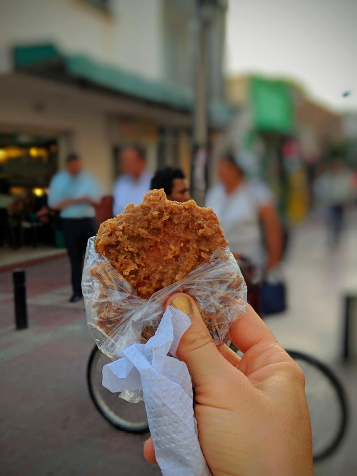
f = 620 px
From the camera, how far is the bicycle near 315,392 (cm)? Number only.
392
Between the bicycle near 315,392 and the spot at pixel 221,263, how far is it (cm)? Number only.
219
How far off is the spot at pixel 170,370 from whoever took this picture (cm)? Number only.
195
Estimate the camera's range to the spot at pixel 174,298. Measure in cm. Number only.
199
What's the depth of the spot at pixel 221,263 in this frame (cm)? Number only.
205
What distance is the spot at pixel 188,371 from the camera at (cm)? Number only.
199
